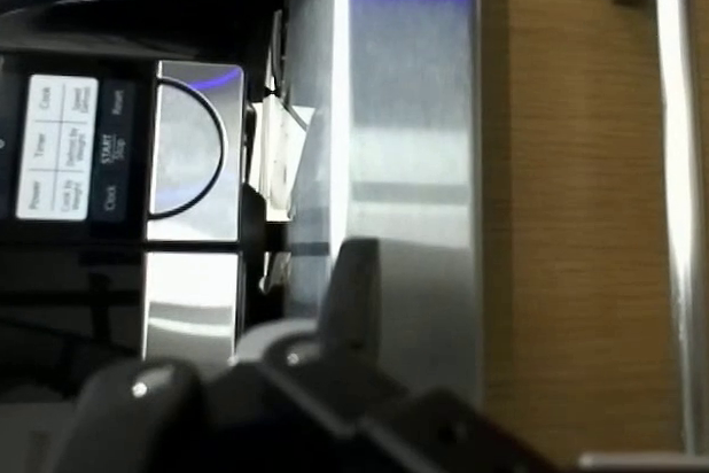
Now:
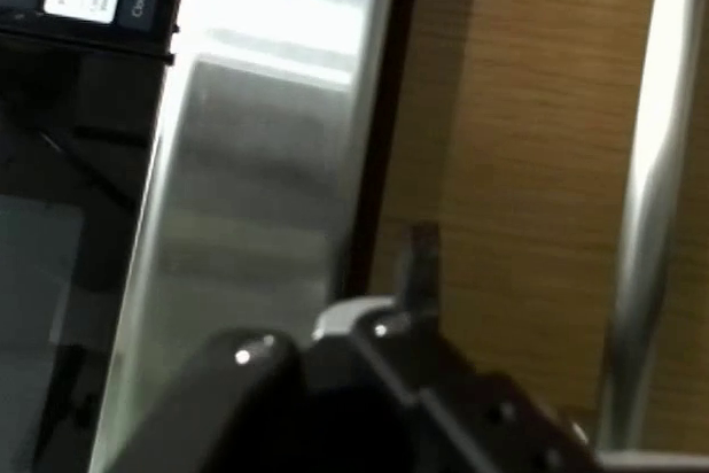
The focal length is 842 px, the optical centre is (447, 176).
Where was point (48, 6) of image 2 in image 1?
[20, 212]
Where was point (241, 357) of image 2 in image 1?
on the gripper
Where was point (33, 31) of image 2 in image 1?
[6, 237]
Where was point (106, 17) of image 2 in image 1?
[79, 215]
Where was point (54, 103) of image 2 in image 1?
[35, 304]
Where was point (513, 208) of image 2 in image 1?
[571, 356]
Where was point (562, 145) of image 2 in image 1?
[597, 300]
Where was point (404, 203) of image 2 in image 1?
[493, 368]
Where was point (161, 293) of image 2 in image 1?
out of view
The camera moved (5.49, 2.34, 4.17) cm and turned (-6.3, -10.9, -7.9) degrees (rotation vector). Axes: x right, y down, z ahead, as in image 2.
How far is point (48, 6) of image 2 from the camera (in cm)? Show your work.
In image 1: (20, 212)
Lens distortion: small
Corrected for the turn = (20, 212) rotated by (6.3, 10.9, 7.9) degrees = (209, 76)
Shift in x = 209 − 48 = 161 px
Pixels from centre = 209 − 447 = -238 px
Depth = (focal length × move right − pixels from centre × move ahead) / shift = (842 × 5.49 − (-238) × 4.17) / 161 = (4622.58 − (-992.46)) / 161 = 5615.04 / 161 = 34.9 cm
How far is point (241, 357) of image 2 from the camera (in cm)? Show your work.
In image 1: it moves with the camera, so can't triangulate
Depth by eye ≈ 11.2 cm
